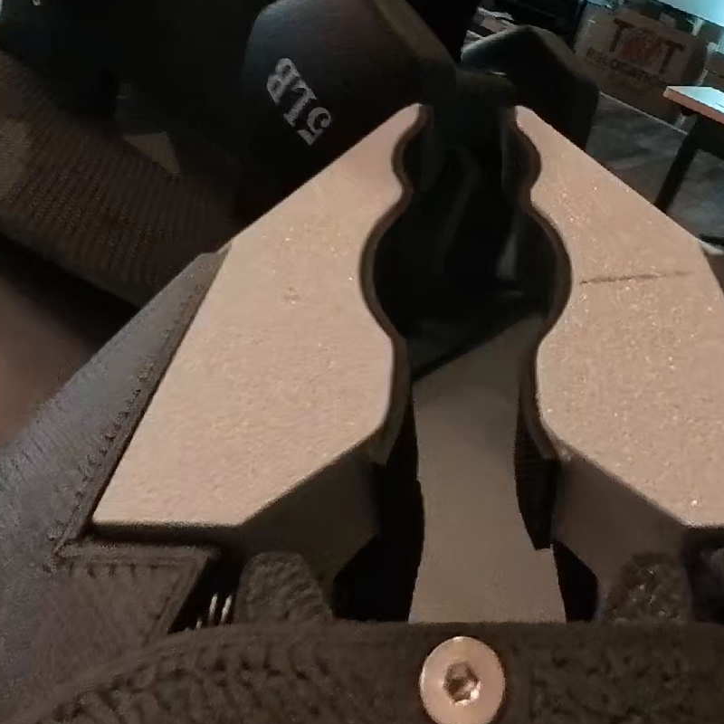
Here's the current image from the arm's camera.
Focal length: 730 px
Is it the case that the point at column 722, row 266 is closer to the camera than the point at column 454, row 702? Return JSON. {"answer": false}
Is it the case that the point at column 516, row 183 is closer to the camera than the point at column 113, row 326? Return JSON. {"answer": true}
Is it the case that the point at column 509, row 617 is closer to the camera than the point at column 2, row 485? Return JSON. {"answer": false}
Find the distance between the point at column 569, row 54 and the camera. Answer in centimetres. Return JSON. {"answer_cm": 32.7}
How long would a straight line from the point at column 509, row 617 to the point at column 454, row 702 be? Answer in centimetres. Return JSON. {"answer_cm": 16.2}
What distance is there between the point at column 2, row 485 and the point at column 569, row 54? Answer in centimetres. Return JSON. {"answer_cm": 32.6}
